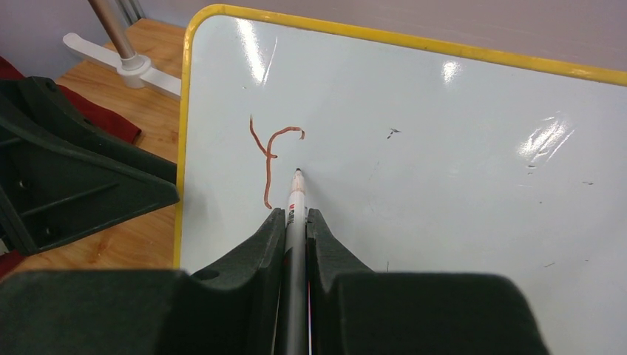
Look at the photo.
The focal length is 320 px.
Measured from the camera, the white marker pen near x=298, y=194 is 16 cm away.
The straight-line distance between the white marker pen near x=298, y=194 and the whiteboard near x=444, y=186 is 8 cm.
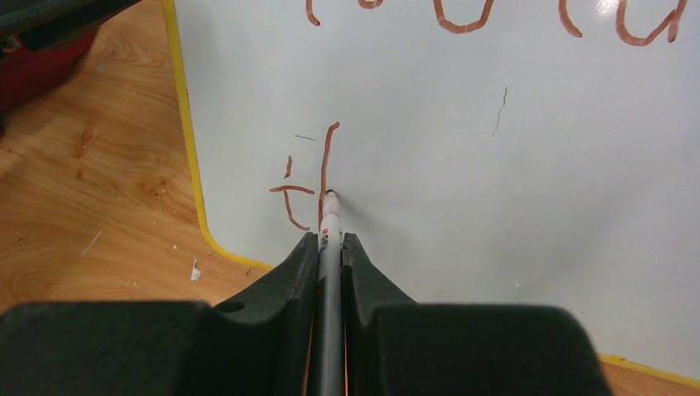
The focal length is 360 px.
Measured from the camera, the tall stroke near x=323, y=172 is 19 cm away.
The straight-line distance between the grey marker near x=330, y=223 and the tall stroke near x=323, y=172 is 4 cm.
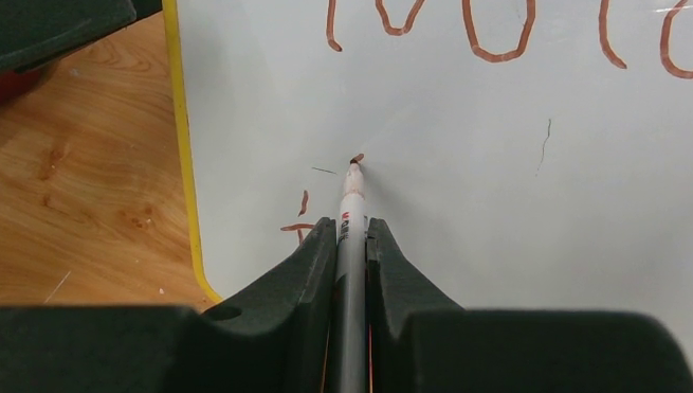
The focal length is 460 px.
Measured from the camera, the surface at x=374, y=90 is 17 cm away.
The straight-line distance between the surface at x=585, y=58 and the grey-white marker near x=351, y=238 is 10 cm.
